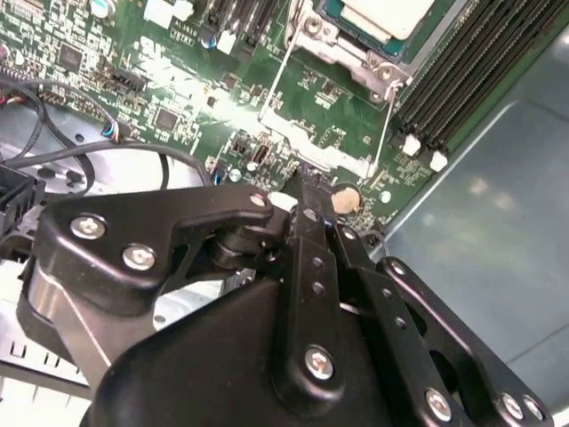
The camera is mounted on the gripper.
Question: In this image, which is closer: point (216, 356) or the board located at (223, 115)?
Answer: point (216, 356)

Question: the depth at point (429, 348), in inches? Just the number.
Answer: 4.0

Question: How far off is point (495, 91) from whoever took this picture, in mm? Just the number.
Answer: 197

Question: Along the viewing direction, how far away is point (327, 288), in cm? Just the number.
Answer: 8.4

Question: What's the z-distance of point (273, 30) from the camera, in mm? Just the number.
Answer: 183

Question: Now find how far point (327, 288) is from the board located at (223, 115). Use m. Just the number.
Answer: 0.152

